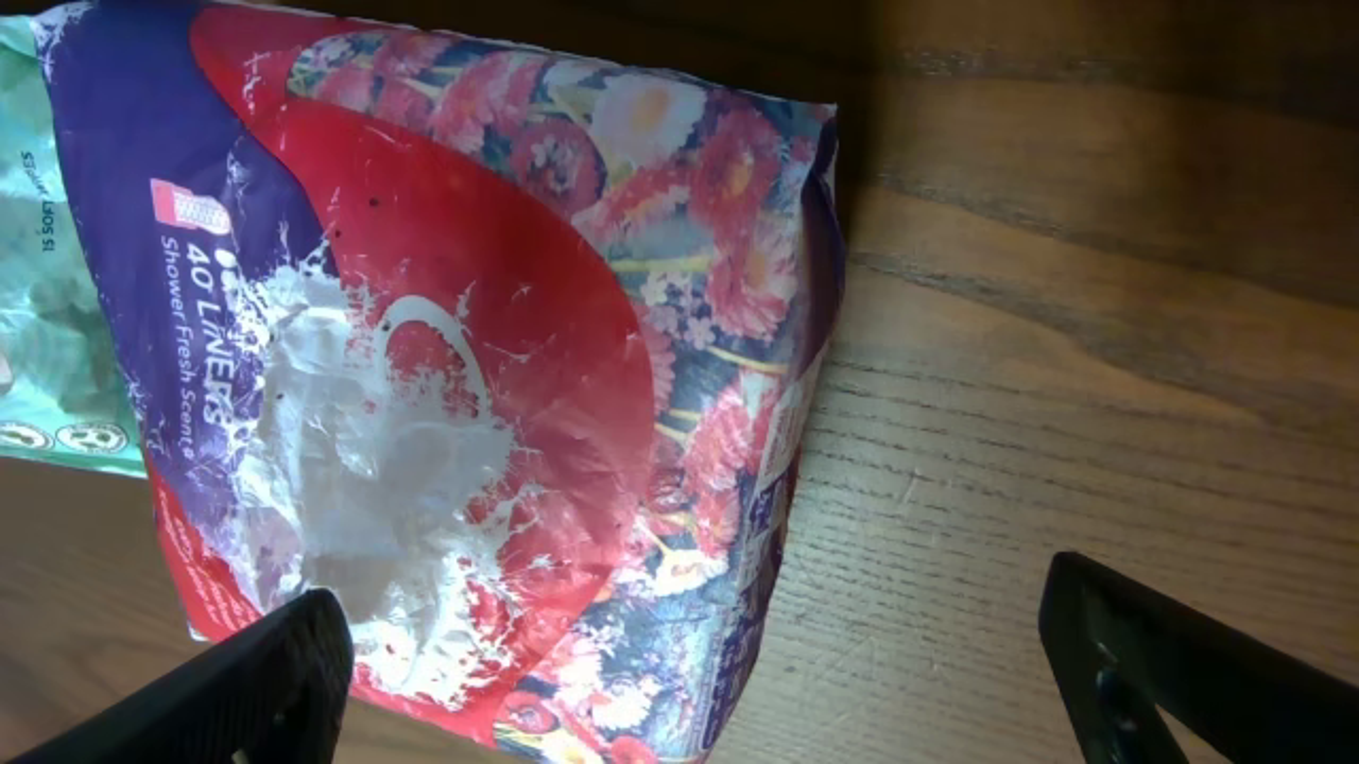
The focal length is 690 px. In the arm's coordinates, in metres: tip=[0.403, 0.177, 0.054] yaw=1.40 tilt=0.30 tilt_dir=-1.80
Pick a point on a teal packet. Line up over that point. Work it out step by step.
Teal packet: pixel (69, 425)
Spot straight below the gripper: (686, 597)
Error right in the image ≈ -0.163 m
Error up in the image ≈ -0.007 m (as if seen from straight overhead; perspective puts the point's pixel above the landing spot)
Image right, in the arm's axes = (cos(yaw), sin(yaw)) = (cos(1.40), sin(1.40)) = (0.170, 0.985)
Image up, in the arm's axes = (-sin(yaw), cos(yaw)) = (-0.985, 0.170)
Move = error right × image right + error up × image up = -0.163 × (0.170, 0.985) + (-0.007) × (-0.985, 0.170) = (-0.021, -0.162) m
Goal = tip + move = (0.403, 0.177) + (-0.021, -0.162) = (0.382, 0.015) m
Length of the move = √((-0.021)² + (-0.162)²) = 0.163 m
Lined up before moving (within 0.02 m)? 0.163 ≥ 0.02, so no
